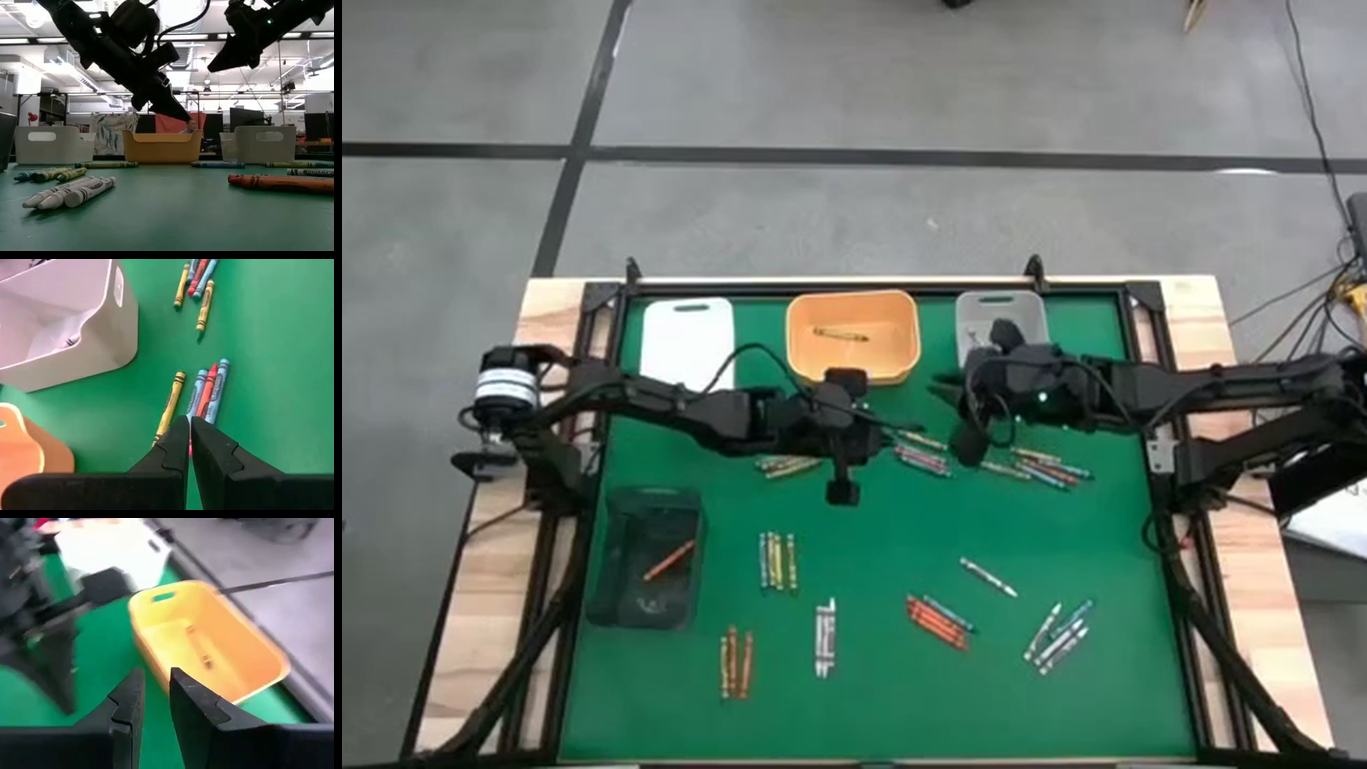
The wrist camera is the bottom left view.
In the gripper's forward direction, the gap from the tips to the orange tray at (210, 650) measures 259 mm.
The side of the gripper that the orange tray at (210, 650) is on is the right.
